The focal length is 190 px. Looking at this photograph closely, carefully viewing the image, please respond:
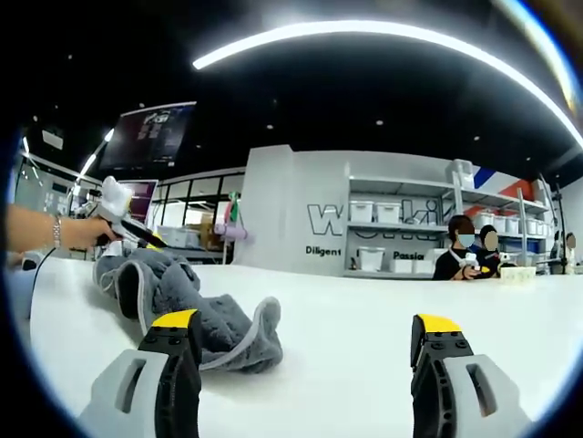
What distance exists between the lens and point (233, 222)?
264.3 cm

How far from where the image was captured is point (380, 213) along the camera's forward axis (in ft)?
6.931

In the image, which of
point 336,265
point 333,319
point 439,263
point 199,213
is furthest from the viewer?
point 199,213

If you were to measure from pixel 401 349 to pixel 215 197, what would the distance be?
15.139ft

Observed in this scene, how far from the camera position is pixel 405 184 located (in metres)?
2.194

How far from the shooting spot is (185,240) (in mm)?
2232

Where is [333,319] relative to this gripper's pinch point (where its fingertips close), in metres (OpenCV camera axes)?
(0.048, 0.121, 0.214)

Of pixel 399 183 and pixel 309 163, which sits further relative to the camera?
pixel 309 163

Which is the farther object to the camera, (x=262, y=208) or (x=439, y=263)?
(x=262, y=208)

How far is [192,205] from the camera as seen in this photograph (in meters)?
4.320

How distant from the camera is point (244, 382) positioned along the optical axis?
5.05 inches

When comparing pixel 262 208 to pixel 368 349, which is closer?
pixel 368 349

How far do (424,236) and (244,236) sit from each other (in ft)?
8.677

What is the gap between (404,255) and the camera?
8.291ft

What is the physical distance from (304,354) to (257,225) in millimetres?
2876

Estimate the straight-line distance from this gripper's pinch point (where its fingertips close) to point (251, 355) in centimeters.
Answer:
7.9

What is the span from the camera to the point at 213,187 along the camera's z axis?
13.829ft

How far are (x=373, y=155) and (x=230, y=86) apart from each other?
245.5 cm

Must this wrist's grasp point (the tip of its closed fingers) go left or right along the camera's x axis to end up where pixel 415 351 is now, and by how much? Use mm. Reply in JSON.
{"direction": "right", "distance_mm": 49}

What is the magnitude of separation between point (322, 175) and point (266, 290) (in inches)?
105.49

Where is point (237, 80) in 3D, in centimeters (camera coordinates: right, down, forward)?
(-87.2, -195.5, 188.6)

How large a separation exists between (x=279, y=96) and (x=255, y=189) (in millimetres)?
1536

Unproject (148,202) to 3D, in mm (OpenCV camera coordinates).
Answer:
(-701, -120, 657)

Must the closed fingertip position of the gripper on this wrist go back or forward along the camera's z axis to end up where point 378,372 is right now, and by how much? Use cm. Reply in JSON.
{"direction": "forward", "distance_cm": 2.5}

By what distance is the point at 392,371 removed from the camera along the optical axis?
0.151 metres

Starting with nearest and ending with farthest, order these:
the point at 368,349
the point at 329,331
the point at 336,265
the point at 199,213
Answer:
1. the point at 368,349
2. the point at 329,331
3. the point at 336,265
4. the point at 199,213

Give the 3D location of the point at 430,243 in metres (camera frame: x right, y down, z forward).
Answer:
(1.912, 0.217, 2.450)
